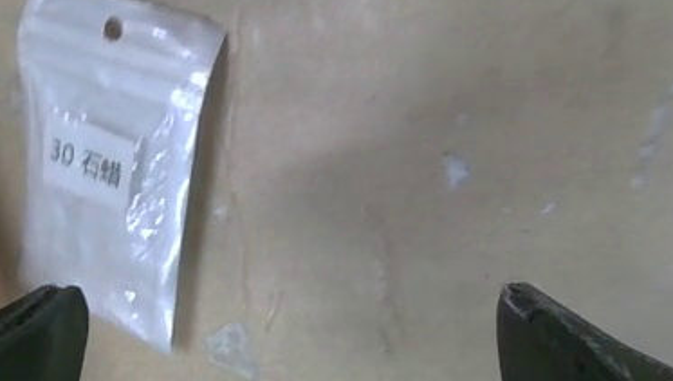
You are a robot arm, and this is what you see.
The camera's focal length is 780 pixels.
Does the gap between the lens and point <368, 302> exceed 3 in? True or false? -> true
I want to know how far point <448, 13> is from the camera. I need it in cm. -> 17.1 cm
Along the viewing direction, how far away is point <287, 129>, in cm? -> 19.3 cm
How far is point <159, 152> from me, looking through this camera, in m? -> 0.200 m
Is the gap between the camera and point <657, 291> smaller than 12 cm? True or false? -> false
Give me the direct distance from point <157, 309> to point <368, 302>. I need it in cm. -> 6.3 cm
